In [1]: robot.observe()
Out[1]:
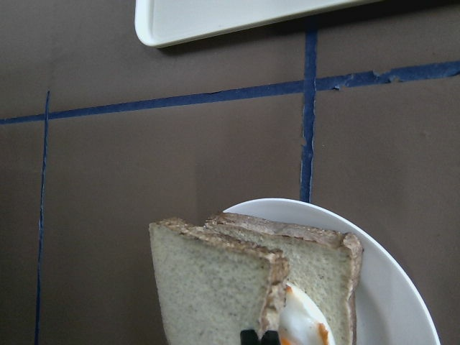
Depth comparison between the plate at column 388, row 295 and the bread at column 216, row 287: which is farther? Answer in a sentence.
Comparing the plate at column 388, row 295 with the bread at column 216, row 287, the object at greater depth is the plate.
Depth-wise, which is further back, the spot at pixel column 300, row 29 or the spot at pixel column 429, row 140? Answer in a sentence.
Between the spot at pixel column 429, row 140 and the spot at pixel column 300, row 29, the one that lies farther from the camera is the spot at pixel column 300, row 29.
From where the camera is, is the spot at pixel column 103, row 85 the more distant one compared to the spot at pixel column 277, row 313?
Yep.
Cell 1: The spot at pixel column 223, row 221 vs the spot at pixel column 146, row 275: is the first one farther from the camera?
Nope.
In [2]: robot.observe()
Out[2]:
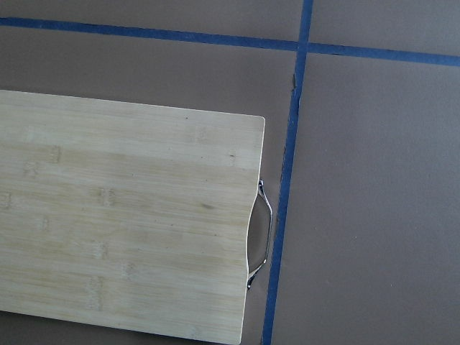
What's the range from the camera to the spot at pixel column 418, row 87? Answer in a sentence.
Relative to the camera, the spot at pixel column 418, row 87 sits at a depth of 13.7 inches.
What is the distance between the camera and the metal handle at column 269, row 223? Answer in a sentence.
From the viewpoint of this photo, the metal handle at column 269, row 223 is 14.1 inches away.
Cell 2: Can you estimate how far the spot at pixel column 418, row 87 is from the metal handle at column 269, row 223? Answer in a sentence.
The Euclidean distance from the metal handle at column 269, row 223 to the spot at pixel column 418, row 87 measures 8.3 inches.
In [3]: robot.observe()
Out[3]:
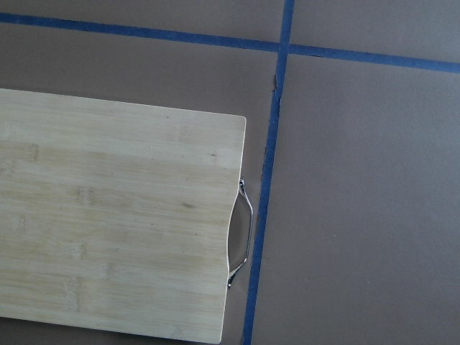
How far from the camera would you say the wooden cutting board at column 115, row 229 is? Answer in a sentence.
The depth of the wooden cutting board at column 115, row 229 is 13.9 inches.
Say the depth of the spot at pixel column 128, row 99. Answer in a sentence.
The distance between the camera and the spot at pixel column 128, row 99 comes out to 14.2 inches.
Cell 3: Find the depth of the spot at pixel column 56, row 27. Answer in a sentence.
The spot at pixel column 56, row 27 sits 14.2 inches from the camera.
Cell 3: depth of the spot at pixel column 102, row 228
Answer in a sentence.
The spot at pixel column 102, row 228 has a depth from the camera of 13.9 inches.
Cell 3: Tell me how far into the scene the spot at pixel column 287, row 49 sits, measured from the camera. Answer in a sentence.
The estimated depth of the spot at pixel column 287, row 49 from the camera is 14.1 inches.
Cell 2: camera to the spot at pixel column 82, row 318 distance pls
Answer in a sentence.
The distance between the camera and the spot at pixel column 82, row 318 comes out to 14.4 inches.
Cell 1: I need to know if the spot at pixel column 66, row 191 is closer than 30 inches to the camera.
Yep.
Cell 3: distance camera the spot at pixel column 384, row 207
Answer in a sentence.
The spot at pixel column 384, row 207 appears at a camera distance of 14.2 inches.
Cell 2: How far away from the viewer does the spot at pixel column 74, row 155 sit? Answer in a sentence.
In camera coordinates, the spot at pixel column 74, row 155 has a depth of 14.0 inches.
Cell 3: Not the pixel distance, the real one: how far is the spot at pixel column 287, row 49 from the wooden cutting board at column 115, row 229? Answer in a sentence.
The 3D distance between the spot at pixel column 287, row 49 and the wooden cutting board at column 115, row 229 comes to 10.5 inches.
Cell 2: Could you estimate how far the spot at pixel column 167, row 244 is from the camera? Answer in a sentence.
From the lens, the spot at pixel column 167, row 244 is about 14.0 inches away.
